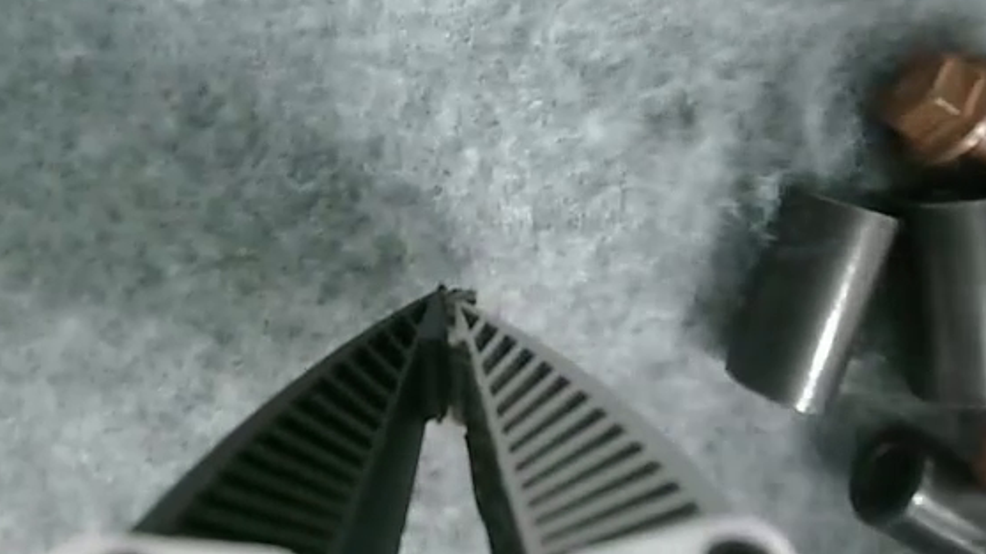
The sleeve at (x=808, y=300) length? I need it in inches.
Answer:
I'd say 1.3 inches.
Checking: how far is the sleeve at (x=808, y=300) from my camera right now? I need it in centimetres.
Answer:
Close to 12.6 centimetres.
